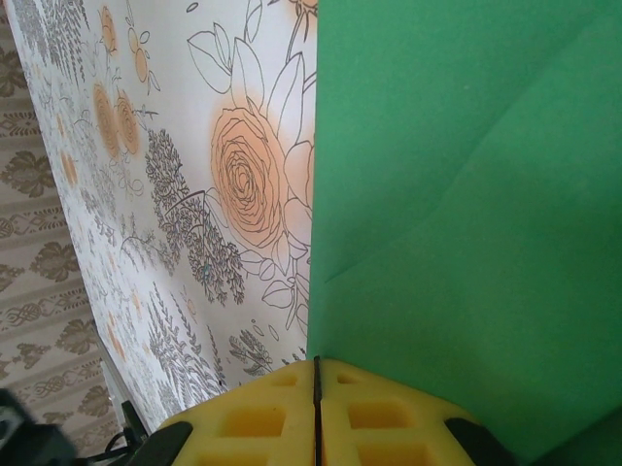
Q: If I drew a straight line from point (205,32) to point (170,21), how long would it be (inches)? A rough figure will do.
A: 1 in.
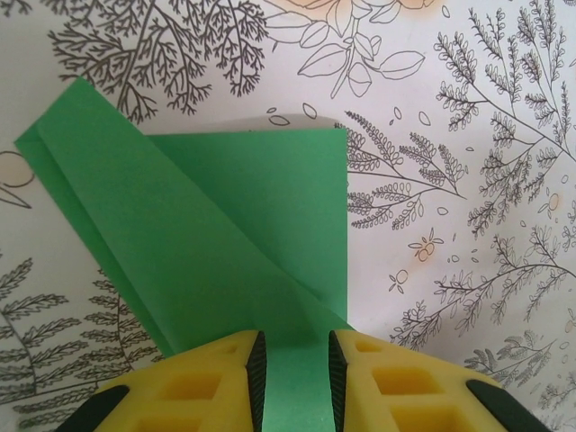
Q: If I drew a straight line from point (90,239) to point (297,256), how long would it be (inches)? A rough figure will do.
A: 2 in.
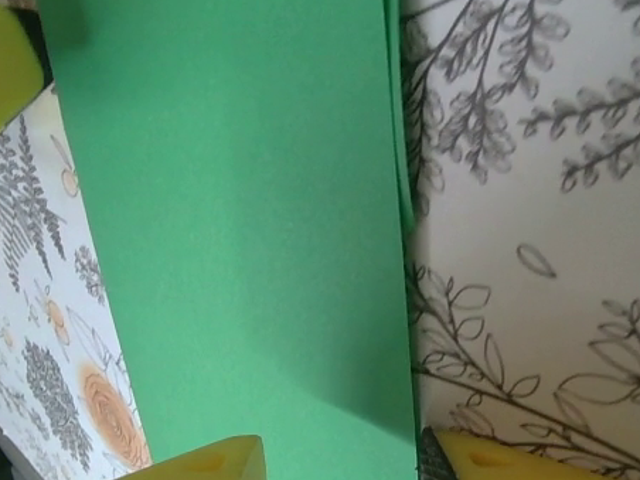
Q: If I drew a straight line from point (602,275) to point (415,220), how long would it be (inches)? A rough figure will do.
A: 1 in.
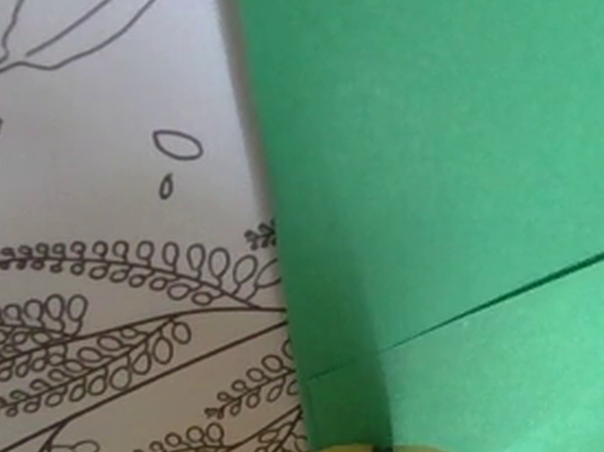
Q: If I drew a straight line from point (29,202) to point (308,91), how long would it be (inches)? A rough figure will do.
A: 1 in.
